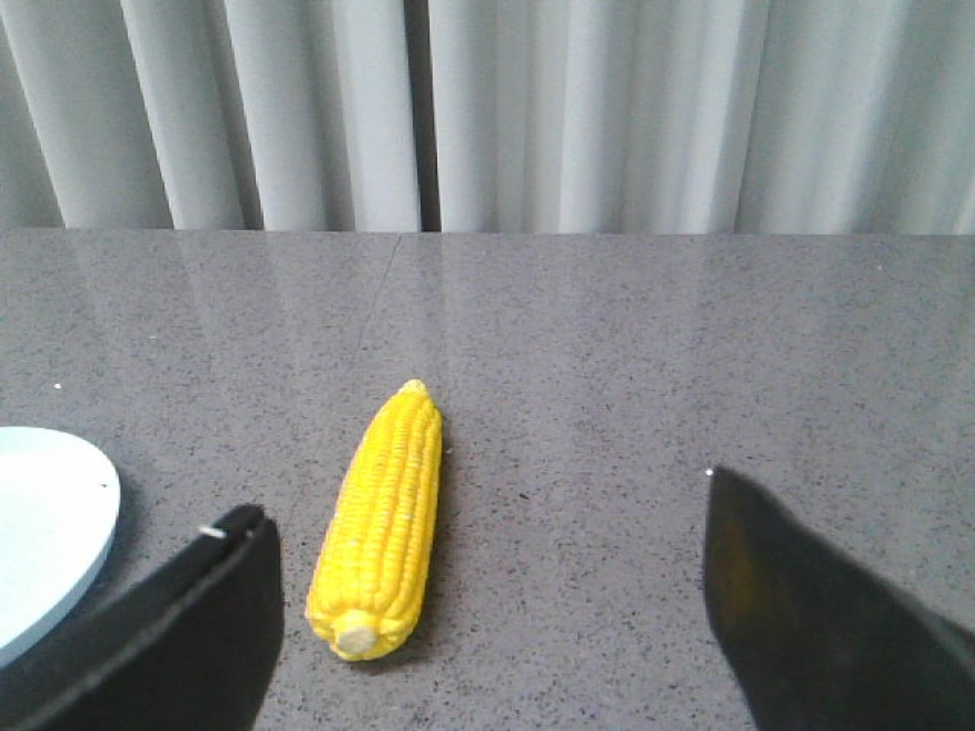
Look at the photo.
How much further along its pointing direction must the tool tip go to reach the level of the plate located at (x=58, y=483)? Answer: 265 millimeters forward.
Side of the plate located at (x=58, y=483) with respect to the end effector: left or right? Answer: It's left for the plate located at (x=58, y=483).
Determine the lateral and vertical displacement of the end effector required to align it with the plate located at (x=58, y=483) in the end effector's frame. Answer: Move 239 millimeters left and 146 millimeters down.
